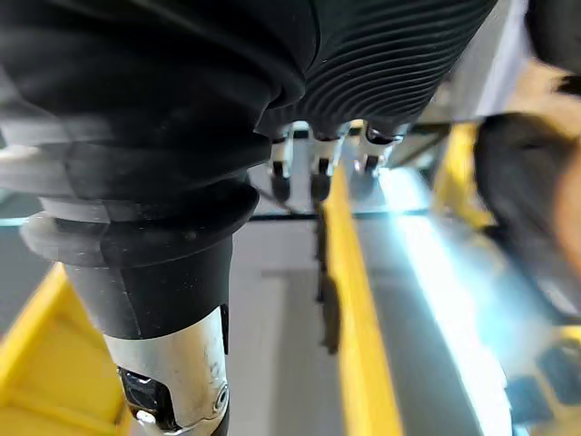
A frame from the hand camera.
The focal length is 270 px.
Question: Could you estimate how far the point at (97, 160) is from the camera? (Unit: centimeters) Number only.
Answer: 4.8

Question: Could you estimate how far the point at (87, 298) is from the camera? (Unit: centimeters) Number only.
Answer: 6.6

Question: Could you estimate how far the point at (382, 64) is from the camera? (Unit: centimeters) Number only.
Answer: 8.4

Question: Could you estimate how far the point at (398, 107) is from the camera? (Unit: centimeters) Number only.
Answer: 10.6

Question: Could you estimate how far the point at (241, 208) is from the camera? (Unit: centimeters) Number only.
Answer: 6.9

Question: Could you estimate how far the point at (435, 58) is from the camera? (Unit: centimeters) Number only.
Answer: 8.2

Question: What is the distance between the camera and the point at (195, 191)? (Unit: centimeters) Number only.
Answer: 6.2

